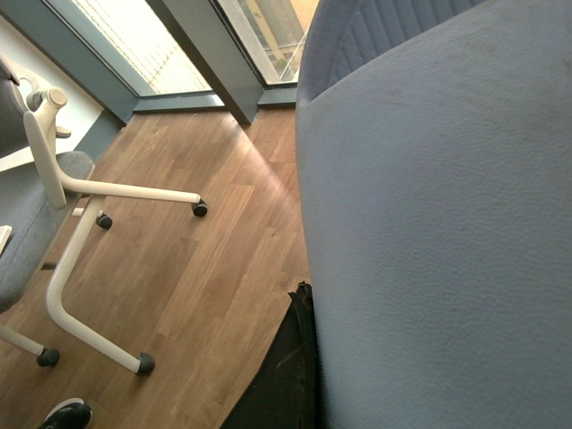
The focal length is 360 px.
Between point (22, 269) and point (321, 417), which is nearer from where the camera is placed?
point (321, 417)

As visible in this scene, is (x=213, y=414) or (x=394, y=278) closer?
(x=394, y=278)

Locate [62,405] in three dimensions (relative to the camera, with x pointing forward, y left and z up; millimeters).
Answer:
(899, 568, -484)

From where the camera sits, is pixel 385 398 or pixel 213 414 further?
pixel 213 414

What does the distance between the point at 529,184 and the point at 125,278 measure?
119.5cm

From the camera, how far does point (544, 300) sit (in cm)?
6.2

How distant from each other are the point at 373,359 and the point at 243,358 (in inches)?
30.97

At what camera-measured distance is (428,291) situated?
65 mm

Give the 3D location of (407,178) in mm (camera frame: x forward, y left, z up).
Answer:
(65, -22, 6)

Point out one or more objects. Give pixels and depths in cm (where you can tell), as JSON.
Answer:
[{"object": "pale blue slide", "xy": [431, 223], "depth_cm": 6.5}, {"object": "black shoe", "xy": [66, 416]}]

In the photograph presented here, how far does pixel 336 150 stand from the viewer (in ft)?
0.241

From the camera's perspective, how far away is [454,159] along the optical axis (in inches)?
2.55

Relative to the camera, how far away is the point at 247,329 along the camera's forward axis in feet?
2.706

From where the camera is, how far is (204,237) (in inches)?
41.72

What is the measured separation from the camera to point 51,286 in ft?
2.392

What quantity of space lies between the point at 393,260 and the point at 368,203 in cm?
1.2

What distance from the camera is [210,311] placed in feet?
2.954
